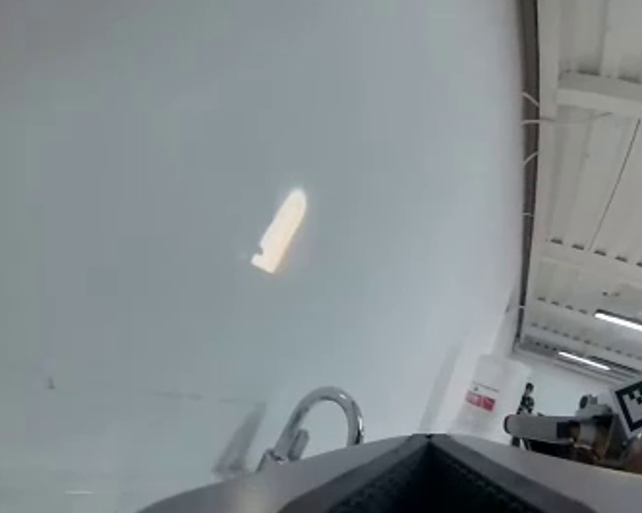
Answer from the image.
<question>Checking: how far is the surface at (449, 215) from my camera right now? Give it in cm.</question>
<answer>95.0 centimeters</answer>
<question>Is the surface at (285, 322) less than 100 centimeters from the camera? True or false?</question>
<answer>true</answer>
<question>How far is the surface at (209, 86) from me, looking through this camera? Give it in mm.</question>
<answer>347 millimeters</answer>
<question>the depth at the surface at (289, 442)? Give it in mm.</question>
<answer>450 millimeters</answer>
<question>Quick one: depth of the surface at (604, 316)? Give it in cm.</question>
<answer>245.7 centimeters</answer>
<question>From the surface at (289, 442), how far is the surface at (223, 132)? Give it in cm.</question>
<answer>47.0 centimeters</answer>
